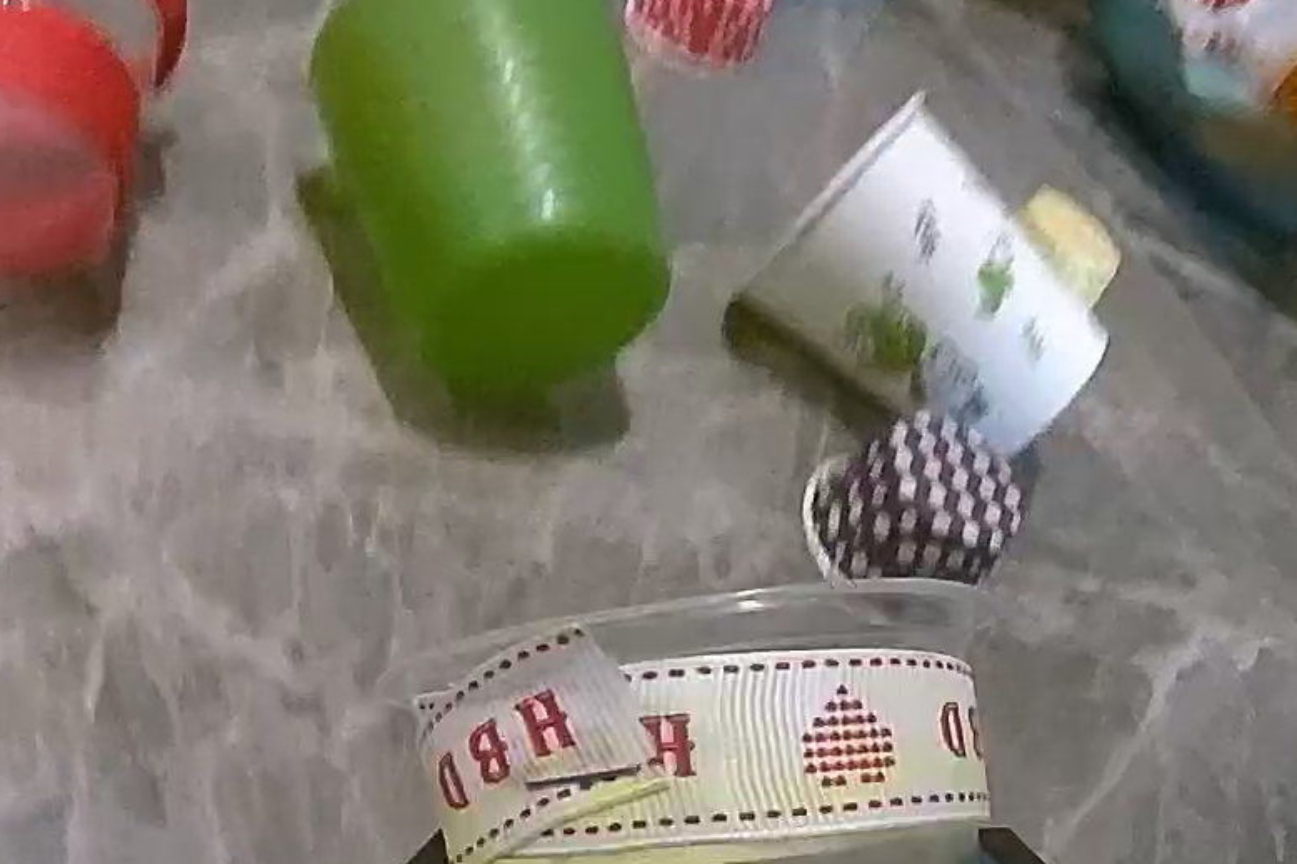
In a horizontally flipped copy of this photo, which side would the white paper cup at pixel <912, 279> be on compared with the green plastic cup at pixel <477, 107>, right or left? left
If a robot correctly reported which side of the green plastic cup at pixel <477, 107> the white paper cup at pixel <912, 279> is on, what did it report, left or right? right
